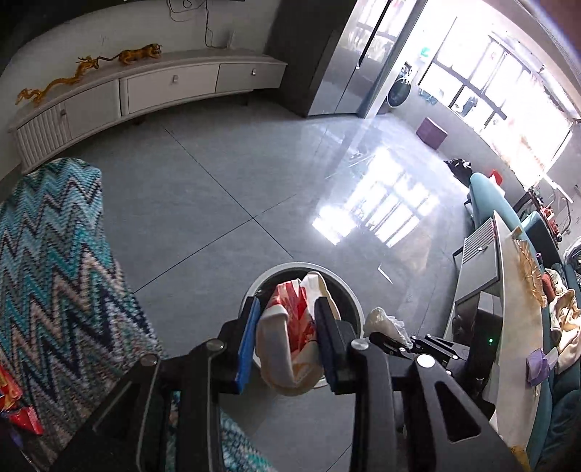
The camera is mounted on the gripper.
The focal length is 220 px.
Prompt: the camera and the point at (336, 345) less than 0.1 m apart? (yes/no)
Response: yes

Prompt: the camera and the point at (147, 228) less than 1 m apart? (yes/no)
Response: yes

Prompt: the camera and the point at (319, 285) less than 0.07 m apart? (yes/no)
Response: no

